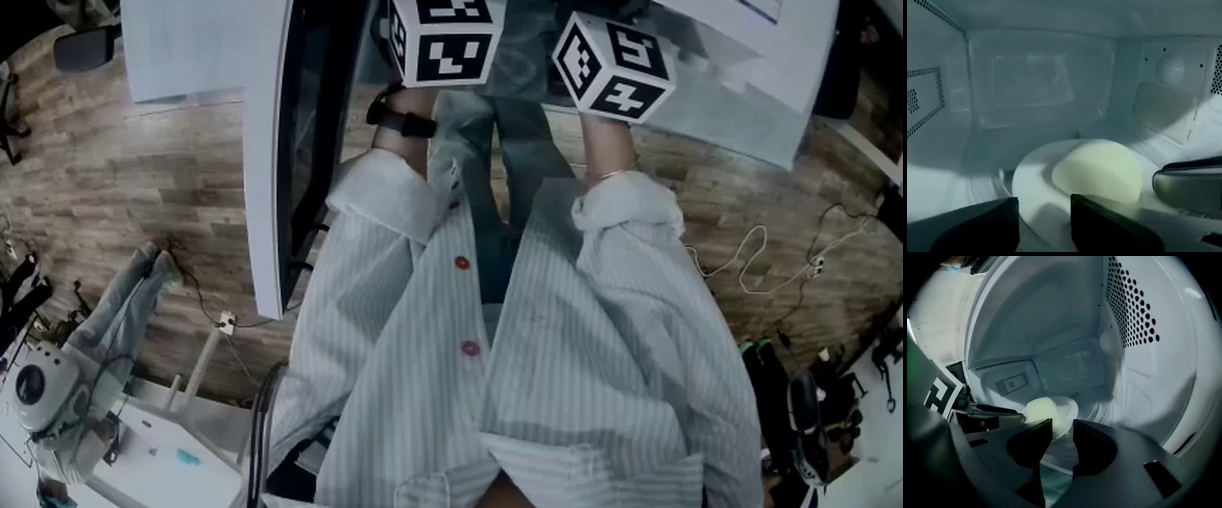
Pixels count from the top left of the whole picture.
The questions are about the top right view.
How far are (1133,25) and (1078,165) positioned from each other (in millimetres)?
225

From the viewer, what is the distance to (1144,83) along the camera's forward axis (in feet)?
0.816

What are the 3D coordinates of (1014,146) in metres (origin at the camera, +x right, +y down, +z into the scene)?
(-0.071, 0.030, 0.210)

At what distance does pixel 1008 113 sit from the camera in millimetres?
264

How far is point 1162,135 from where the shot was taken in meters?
0.220

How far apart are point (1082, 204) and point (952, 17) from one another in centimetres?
22.1

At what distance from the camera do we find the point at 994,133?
0.238m

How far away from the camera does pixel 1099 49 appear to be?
11.25 inches

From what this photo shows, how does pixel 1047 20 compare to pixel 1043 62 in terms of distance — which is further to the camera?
pixel 1043 62

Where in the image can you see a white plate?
[1039,178]

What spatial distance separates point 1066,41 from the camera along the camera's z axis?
0.254 metres

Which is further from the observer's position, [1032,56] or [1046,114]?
[1046,114]

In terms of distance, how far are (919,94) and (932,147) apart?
0.185 feet

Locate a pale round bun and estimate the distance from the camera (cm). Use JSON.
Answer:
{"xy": [1098, 170], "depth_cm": 11.4}

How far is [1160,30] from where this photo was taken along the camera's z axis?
19.8 centimetres

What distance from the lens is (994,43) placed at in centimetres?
21.0

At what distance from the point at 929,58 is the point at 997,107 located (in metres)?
0.140

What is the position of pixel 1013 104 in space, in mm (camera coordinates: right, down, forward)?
(-90, -39, 262)

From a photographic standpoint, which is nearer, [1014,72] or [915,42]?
[915,42]
